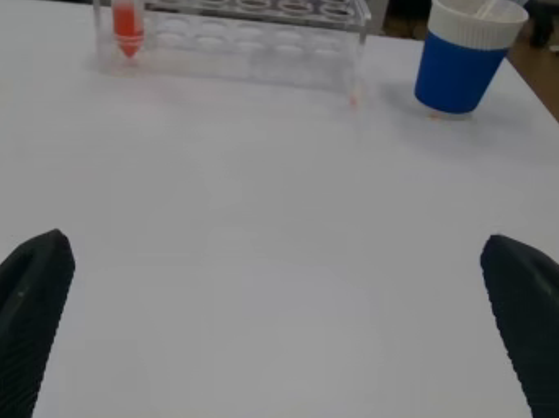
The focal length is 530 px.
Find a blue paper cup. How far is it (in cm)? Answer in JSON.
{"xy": [468, 41], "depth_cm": 42.9}
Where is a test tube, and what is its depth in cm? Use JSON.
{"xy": [131, 28], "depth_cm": 47.0}
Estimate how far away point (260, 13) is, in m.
0.47
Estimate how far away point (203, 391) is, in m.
0.26
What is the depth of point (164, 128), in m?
0.43
